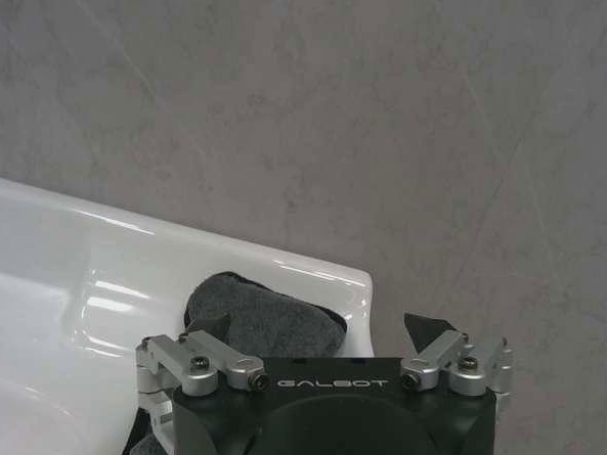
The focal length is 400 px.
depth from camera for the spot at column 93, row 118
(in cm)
29 cm
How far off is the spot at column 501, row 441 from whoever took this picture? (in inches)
17 in
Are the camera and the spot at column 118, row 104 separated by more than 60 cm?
no
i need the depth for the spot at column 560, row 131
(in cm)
31 cm
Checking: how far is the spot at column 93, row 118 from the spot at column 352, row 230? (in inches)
9 in
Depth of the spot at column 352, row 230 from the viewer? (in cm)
33 cm
